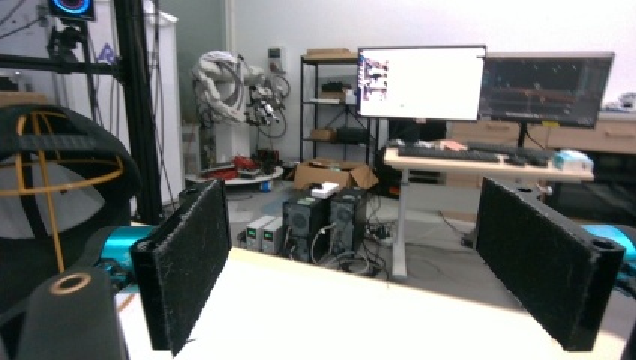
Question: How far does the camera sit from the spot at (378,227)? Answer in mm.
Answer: 2180 millimetres

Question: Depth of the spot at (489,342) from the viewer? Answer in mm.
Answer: 375 millimetres

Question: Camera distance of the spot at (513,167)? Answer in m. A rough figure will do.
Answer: 1.31 metres

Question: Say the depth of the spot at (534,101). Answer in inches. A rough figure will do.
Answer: 60 inches

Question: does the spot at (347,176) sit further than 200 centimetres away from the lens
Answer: Yes

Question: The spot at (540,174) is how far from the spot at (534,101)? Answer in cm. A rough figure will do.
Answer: 49 centimetres

